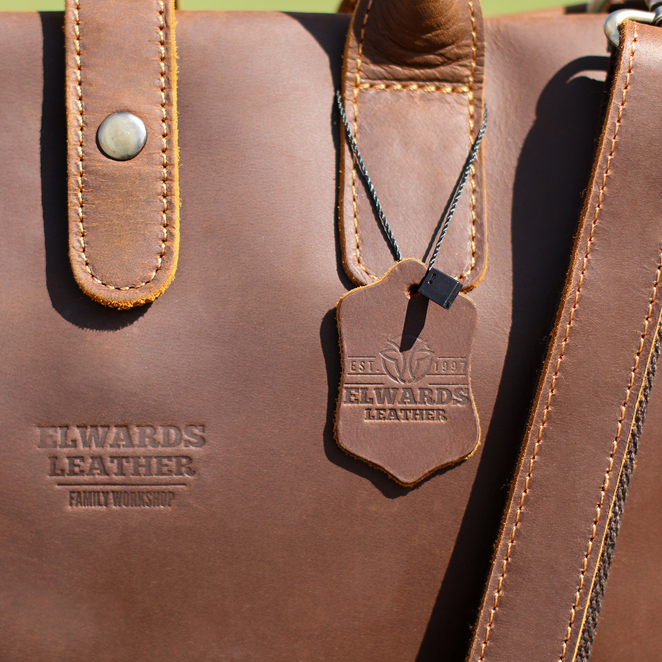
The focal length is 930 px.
1. I need the actual distance from the metal rivet at 121,135 to the hang tag at 405,376, not the on-screen one. Round it. Don't use digits.
Ten centimetres.
2. depth from camera for the metal rivet at 121,135
Round it. Don't use digits.
Twenty-four centimetres.
3. I'd like the distance from the camera to the black plastic tag fastener at 439,287. Round it. Don't use digits.
Twenty-four centimetres.
4. Distance between the black plastic tag fastener at 439,287 and point 296,426 please
Round it. Don't use digits.
Five centimetres.
5. Depth reading at the hang tag at 405,376? Round it. Don't use digits.
Twenty-five centimetres.
